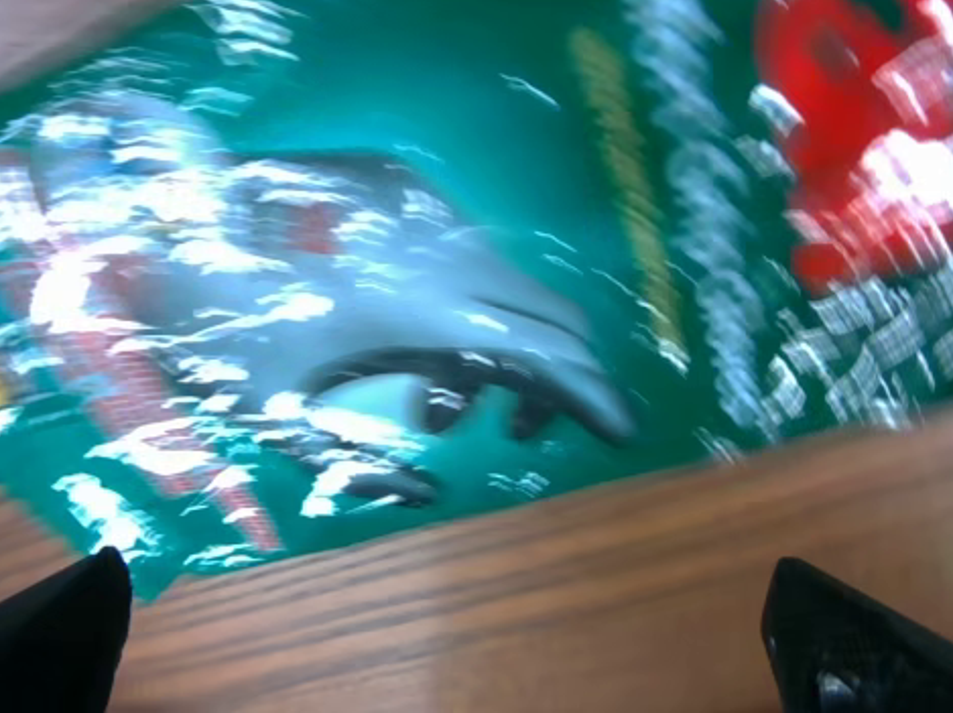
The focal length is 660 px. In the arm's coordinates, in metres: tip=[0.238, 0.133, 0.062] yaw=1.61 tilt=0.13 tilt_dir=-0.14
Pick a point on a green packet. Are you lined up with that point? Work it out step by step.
Green packet: at (409, 254)
Spot straight below the gripper: (454, 356)
Error right in the image ~ -0.009 m
Error up in the image ~ 0.023 m
Image right, in the arm's axes = (cos(yaw), sin(yaw)) = (cos(1.61), sin(1.61)) = (-0.039, 0.999)
Image up, in the arm's axes = (-sin(yaw), cos(yaw)) = (-0.999, -0.039)
Move = error right * image right + error up * image up = -0.009 * (-0.039, 0.999) + 0.023 * (-0.999, -0.039) = (-0.023, -0.010) m
New position = tip + move = (0.238, 0.133) + (-0.023, -0.010) = (0.215, 0.123) m
Length of the move = sqrt((-0.023)**2 + (-0.010)**2) = 0.025 m
Lined up (within 0.02 m)? 0.025 >= 0.02, so no
